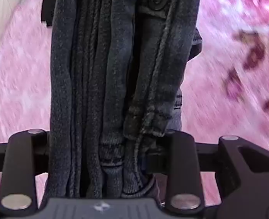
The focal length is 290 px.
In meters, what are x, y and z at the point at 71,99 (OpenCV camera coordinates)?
(-0.021, -0.003, 0.097)

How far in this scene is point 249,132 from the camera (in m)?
0.421

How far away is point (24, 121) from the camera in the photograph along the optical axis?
817mm

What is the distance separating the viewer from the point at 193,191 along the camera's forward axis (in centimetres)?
7.3

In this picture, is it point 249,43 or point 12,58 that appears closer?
point 249,43

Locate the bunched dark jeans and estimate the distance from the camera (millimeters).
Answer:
(126, 4), 87 millimeters

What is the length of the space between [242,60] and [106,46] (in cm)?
39.7

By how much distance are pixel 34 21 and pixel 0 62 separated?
0.236 meters

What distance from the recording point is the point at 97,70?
0.311 ft

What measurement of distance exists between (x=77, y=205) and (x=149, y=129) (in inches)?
1.63

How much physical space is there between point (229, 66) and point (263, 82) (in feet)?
0.211

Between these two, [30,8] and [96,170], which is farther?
[30,8]

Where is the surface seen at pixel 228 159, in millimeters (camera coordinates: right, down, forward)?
(30, 17, 89)

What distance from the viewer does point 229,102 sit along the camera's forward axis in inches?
17.62

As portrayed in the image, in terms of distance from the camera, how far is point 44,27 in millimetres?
818

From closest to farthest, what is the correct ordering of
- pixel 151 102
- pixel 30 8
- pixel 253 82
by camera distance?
1. pixel 151 102
2. pixel 253 82
3. pixel 30 8

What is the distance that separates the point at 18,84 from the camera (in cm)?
87.5

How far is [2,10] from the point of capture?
3.017 feet
